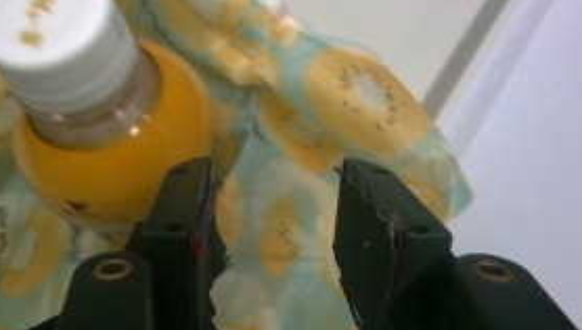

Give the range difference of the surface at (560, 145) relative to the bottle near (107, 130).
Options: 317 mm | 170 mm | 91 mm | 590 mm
170 mm
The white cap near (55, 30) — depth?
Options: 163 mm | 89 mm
89 mm
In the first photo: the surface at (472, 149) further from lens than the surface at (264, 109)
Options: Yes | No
Yes
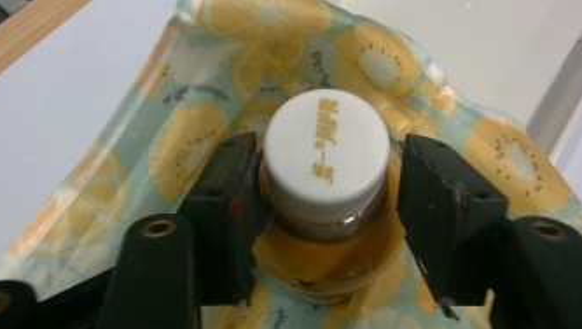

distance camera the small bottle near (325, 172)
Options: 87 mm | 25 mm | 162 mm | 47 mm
87 mm
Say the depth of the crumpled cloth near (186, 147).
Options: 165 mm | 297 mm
165 mm
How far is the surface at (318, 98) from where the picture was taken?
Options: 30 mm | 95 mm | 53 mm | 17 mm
95 mm
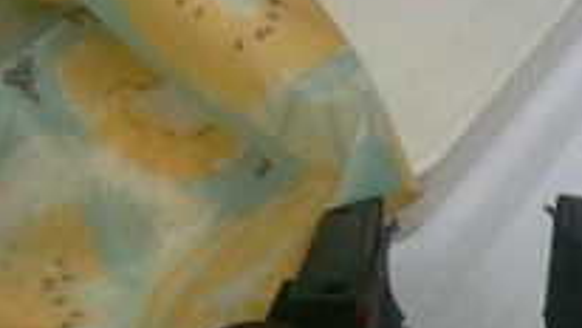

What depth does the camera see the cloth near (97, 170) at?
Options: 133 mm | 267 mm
133 mm
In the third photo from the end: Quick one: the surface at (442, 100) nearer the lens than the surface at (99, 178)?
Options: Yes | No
No
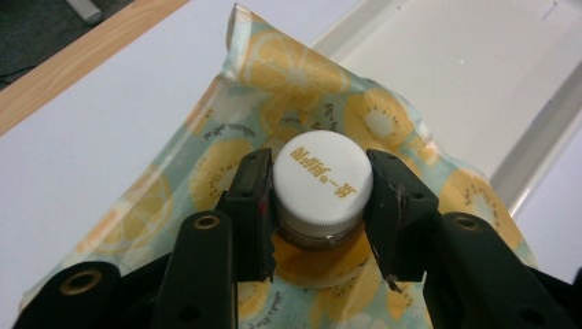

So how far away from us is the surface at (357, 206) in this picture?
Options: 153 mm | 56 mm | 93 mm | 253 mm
93 mm
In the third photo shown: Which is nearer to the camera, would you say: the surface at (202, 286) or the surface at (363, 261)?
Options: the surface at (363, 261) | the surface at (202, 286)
the surface at (363, 261)
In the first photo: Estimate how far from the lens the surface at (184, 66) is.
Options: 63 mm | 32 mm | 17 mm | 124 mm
124 mm
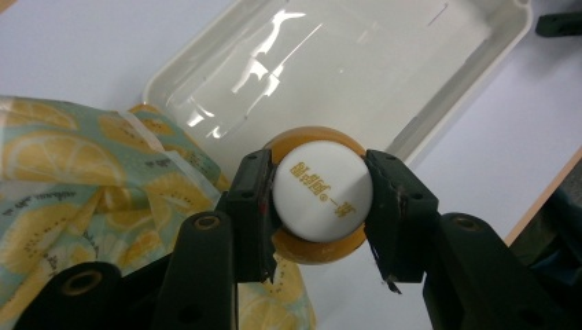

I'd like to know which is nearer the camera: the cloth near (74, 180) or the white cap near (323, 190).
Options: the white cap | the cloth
the white cap
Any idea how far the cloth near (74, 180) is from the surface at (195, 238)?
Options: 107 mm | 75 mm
107 mm
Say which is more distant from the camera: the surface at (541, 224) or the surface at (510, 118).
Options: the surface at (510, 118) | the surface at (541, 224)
the surface at (541, 224)
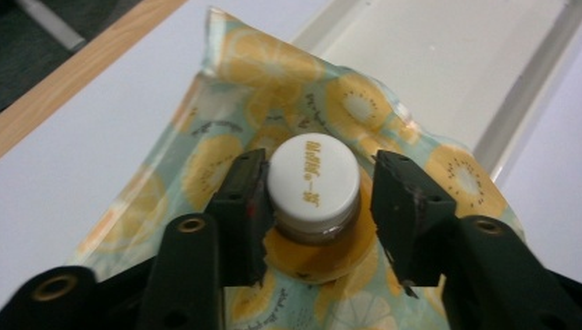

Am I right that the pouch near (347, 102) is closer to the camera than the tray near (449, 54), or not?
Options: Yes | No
Yes
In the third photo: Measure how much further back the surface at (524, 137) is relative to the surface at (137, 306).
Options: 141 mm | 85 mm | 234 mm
85 mm
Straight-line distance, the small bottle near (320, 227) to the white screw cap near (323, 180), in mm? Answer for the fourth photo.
15 mm
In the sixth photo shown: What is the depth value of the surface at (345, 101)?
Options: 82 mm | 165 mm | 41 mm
165 mm
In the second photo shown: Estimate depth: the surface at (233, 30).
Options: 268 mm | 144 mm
144 mm
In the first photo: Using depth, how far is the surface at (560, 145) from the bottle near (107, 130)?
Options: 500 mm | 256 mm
256 mm
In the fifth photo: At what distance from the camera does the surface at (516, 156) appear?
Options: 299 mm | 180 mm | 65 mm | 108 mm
299 mm
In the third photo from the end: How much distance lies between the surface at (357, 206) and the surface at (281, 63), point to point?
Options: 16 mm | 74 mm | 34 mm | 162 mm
74 mm
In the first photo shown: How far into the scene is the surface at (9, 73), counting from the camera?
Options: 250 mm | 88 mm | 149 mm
88 mm
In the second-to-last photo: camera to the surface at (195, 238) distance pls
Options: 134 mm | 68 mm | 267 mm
68 mm
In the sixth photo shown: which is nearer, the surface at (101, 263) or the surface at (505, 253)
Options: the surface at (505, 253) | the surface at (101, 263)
the surface at (505, 253)
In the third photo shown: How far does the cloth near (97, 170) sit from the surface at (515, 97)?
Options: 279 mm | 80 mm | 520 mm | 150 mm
150 mm
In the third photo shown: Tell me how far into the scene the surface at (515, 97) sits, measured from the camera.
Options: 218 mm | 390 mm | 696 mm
218 mm
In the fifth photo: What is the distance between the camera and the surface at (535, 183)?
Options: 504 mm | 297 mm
297 mm
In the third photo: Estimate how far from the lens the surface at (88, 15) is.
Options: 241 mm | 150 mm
150 mm
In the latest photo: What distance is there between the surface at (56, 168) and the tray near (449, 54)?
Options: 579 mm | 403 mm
403 mm
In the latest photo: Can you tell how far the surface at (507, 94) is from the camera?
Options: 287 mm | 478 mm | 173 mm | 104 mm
287 mm
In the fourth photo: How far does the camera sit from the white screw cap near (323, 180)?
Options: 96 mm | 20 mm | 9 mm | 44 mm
96 mm
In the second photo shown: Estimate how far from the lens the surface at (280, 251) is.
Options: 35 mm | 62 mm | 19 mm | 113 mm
113 mm
